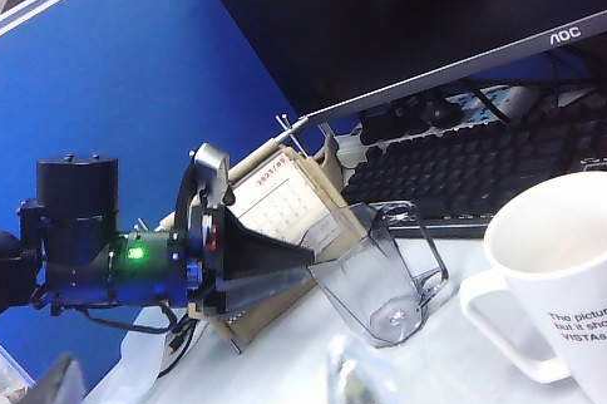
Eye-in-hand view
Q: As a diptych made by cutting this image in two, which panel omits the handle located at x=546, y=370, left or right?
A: Left.
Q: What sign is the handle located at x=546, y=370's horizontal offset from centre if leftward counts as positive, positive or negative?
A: Negative.
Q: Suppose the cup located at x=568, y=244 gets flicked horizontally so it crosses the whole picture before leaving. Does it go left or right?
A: Left.
